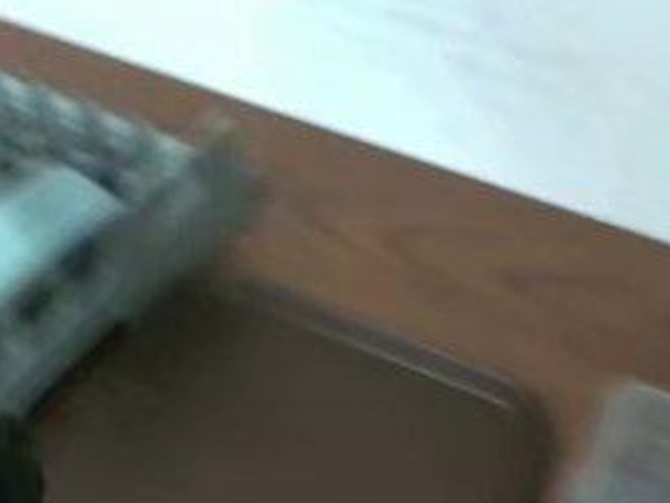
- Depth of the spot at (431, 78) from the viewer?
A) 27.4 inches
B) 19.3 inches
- A
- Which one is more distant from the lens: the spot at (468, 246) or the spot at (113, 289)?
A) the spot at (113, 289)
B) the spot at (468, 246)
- B
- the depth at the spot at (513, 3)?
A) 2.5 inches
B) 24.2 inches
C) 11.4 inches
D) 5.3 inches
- B
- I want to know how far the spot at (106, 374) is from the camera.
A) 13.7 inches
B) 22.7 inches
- B
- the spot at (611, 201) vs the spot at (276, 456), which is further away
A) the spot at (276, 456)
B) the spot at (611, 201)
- B
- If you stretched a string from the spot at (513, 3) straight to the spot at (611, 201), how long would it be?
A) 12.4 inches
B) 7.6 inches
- B
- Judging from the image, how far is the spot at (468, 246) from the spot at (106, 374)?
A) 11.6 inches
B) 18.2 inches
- A
